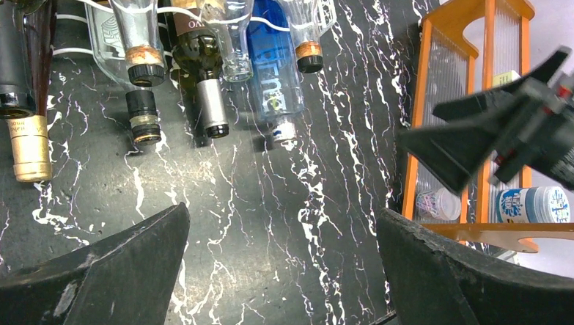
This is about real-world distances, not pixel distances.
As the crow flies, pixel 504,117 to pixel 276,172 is 12 in.
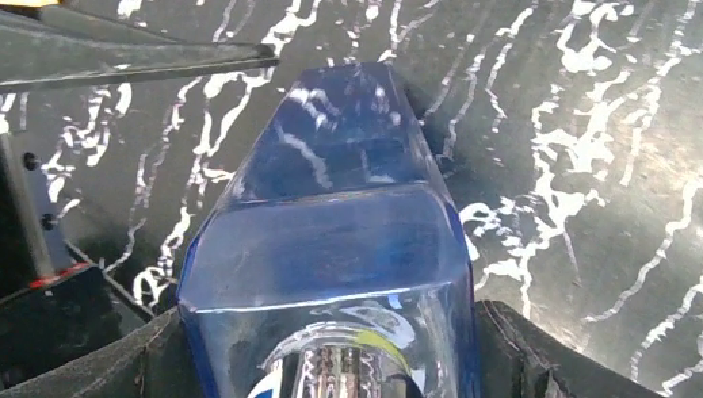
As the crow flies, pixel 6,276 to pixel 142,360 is 5 in.
